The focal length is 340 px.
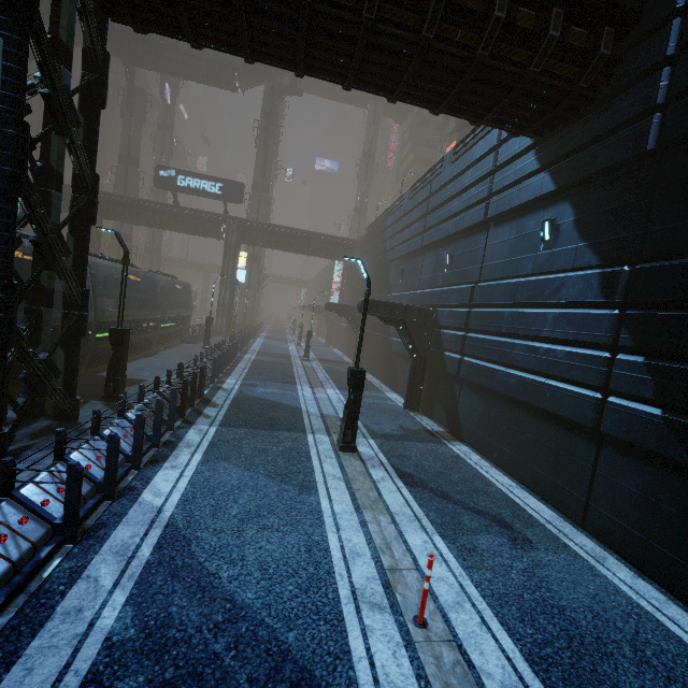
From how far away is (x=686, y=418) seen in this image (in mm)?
5980

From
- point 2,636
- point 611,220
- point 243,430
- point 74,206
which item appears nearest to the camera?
point 2,636

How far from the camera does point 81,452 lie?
257 inches

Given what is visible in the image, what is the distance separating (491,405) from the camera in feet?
37.7

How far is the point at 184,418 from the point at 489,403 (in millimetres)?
10030

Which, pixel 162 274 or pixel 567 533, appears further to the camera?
pixel 162 274

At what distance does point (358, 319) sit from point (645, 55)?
21.3m

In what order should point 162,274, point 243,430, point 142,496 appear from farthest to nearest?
1. point 162,274
2. point 243,430
3. point 142,496

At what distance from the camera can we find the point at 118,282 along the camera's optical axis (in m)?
17.7

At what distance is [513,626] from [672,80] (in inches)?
417

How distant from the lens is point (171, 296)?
25312 mm

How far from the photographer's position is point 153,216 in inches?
1312

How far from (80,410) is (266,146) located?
4143cm

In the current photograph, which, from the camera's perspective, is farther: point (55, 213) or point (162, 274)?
point (162, 274)

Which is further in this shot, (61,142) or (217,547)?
(61,142)

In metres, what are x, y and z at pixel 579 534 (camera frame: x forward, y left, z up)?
(7.55, -5.18, -4.19)

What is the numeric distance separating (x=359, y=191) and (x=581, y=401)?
55717 mm

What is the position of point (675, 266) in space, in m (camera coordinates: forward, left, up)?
(6.41, -6.18, 1.45)

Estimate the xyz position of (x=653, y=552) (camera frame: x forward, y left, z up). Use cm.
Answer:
(636, -571, -384)

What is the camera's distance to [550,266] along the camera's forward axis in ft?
31.9

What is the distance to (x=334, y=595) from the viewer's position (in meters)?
4.95

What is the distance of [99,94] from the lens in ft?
28.5

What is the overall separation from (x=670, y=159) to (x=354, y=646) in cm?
1022
